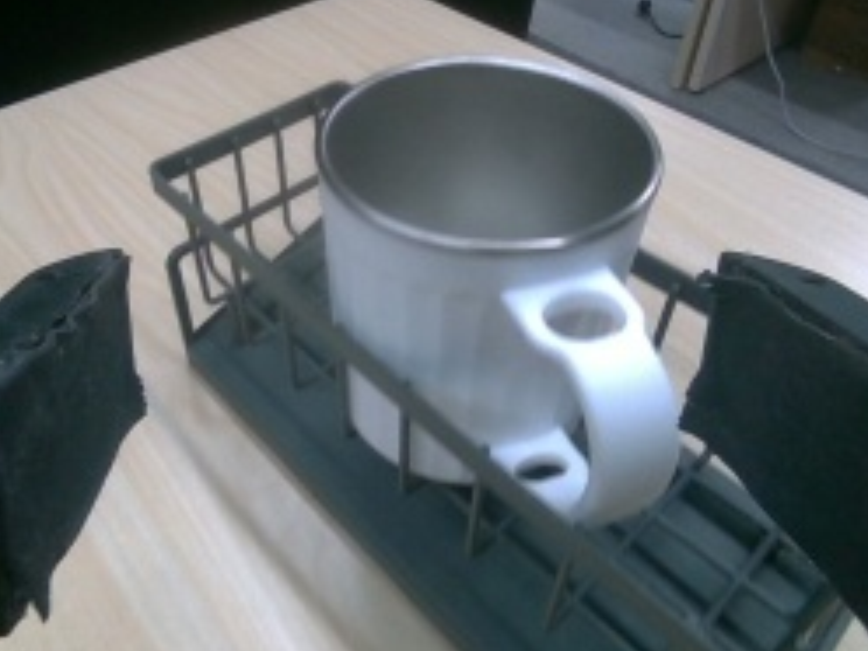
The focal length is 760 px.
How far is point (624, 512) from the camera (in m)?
0.16
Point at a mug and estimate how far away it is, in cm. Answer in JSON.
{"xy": [488, 162], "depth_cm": 24.1}
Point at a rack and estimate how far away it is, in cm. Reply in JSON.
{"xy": [684, 579], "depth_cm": 22.3}
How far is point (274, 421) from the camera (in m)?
0.29
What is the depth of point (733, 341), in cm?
9.2
